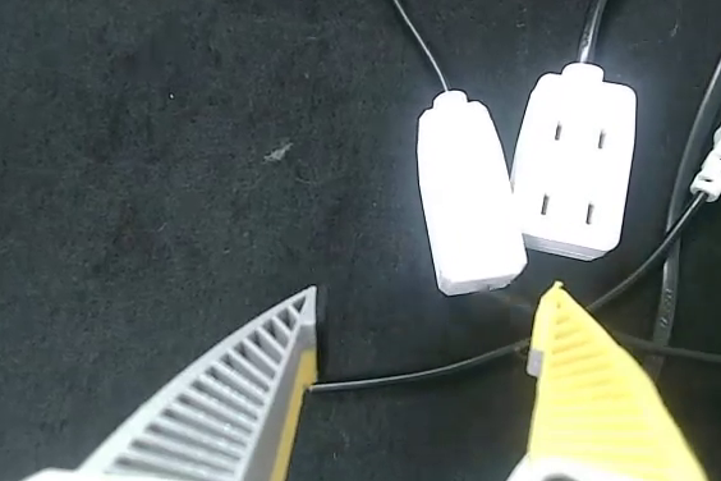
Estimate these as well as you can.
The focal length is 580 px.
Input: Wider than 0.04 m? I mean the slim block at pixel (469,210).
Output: Nope.
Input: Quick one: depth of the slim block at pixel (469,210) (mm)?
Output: Approximately 145 mm.
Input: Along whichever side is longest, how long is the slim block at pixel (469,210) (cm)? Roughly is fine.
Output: Approximately 6 cm.
